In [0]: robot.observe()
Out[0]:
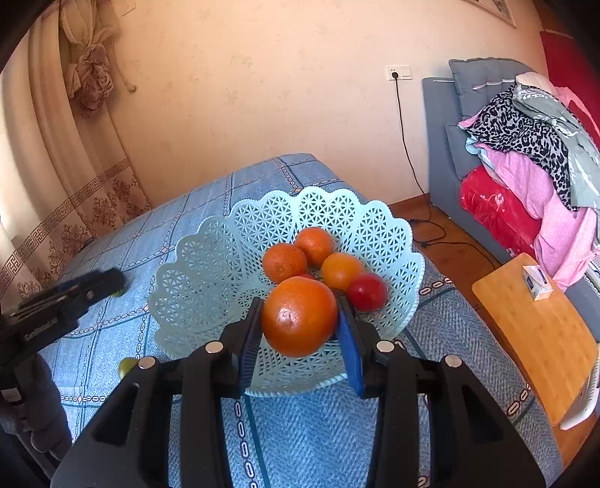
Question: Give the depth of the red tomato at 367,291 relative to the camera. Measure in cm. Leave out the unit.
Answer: 14.8

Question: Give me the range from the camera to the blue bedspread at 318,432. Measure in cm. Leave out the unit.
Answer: 10.8

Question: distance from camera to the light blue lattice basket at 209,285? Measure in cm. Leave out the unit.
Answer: 21.1

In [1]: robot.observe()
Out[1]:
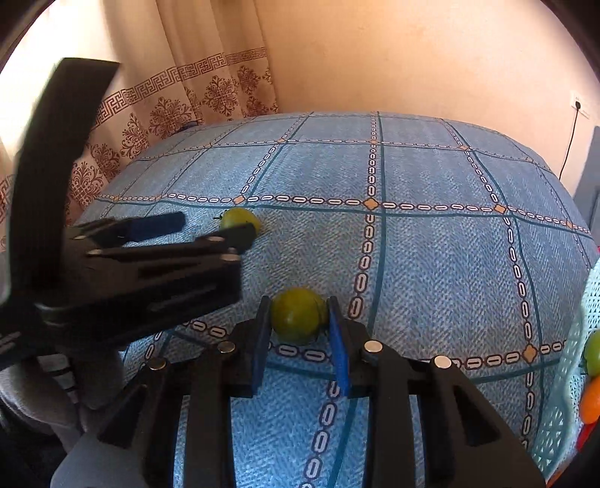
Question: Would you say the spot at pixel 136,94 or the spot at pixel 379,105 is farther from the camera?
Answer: spot at pixel 379,105

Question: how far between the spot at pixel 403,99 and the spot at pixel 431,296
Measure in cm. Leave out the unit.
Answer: 95.0

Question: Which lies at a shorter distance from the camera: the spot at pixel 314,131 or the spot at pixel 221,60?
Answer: spot at pixel 314,131

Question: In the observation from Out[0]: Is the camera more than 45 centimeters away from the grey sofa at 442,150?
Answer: yep

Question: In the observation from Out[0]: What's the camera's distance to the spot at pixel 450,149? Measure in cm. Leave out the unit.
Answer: 103.1

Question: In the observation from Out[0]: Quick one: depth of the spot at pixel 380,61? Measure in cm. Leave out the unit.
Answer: 88.2

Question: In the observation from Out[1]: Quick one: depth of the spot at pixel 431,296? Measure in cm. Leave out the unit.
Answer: 12.3

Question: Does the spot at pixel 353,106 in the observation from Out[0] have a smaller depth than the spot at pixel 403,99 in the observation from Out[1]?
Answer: nope

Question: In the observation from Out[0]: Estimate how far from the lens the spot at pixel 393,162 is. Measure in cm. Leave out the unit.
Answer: 125.4

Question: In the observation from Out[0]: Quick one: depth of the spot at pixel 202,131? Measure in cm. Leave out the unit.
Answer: 97.6

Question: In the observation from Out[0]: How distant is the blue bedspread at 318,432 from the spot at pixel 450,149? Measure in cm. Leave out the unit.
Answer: 143.3

